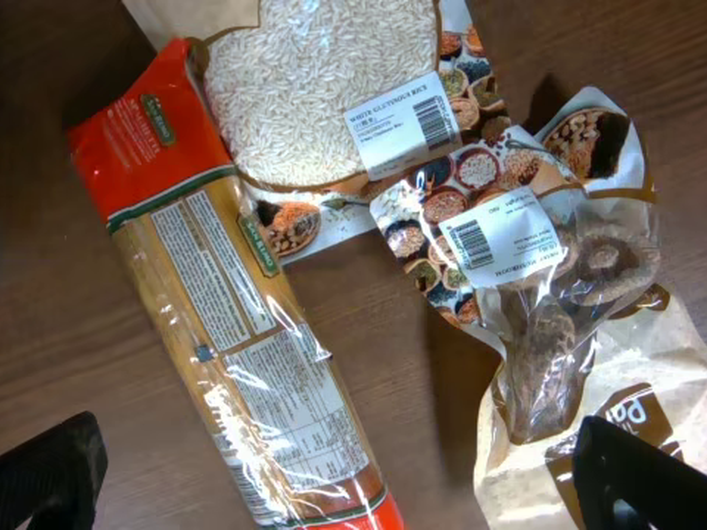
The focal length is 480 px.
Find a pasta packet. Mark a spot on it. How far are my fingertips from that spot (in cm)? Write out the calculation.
Where the fingertips would meet: pixel (339, 438), depth ≈ 9.5 cm
Pasta packet: pixel (243, 354), depth ≈ 23.5 cm
Ahead = object depth − fingertip depth = 23.5 − 9.5 = 14.0 cm
Right of the fingertips ≈ -4.7 cm
Down from the fingertips ≈ 1.0 cm
Straight-line distance = √(ahead² + right² + down²) = √(14.0² + (-4.7)² + 1.0²) = 14.8 cm
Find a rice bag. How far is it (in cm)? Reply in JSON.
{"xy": [317, 89], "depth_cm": 23.5}
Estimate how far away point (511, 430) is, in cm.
24.4
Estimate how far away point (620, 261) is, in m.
0.234
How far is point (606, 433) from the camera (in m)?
0.085
